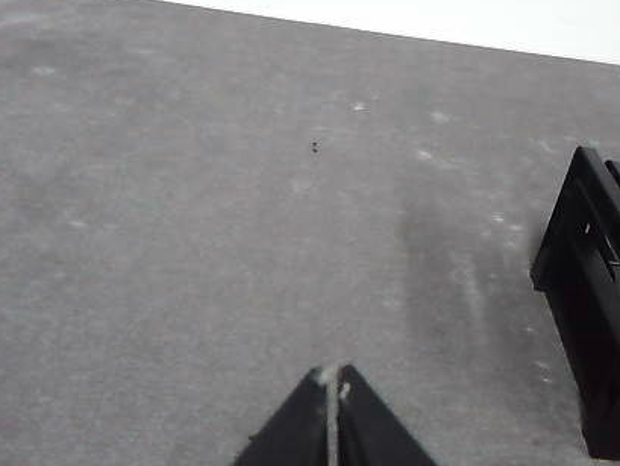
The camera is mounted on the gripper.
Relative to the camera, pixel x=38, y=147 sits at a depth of 42.3 cm.
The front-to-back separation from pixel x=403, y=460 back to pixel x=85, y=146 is 34.2 cm.
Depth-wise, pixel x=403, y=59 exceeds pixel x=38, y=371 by 35.6 cm.
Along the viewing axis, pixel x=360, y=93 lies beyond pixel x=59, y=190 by 16.9 cm.
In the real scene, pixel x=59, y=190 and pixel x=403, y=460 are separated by 33.7 cm, point to point.
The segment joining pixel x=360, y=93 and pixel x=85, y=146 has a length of 22.6 cm.
